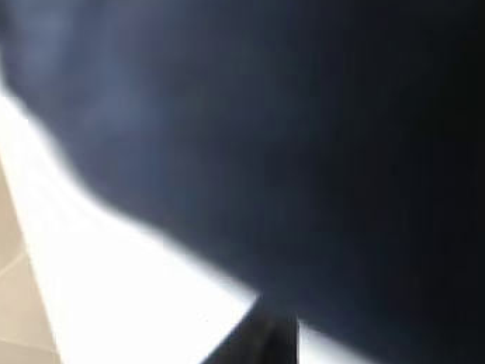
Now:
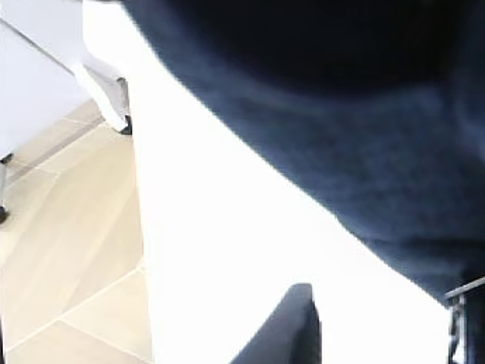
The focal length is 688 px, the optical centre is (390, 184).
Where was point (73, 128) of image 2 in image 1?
out of view
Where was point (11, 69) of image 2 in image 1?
out of view
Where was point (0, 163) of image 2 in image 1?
out of view
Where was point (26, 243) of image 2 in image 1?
out of view
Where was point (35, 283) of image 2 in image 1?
out of view
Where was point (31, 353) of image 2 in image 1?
out of view
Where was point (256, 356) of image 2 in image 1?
on the gripper
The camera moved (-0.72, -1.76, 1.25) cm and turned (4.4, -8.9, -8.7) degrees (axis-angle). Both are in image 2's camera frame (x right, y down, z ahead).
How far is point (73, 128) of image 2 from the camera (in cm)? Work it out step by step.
In image 1: out of view, so can't triangulate
Estimated depth ≈ 175.8 cm
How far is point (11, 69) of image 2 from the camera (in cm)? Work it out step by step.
In image 1: out of view, so can't triangulate
Estimated depth ≈ 161.8 cm
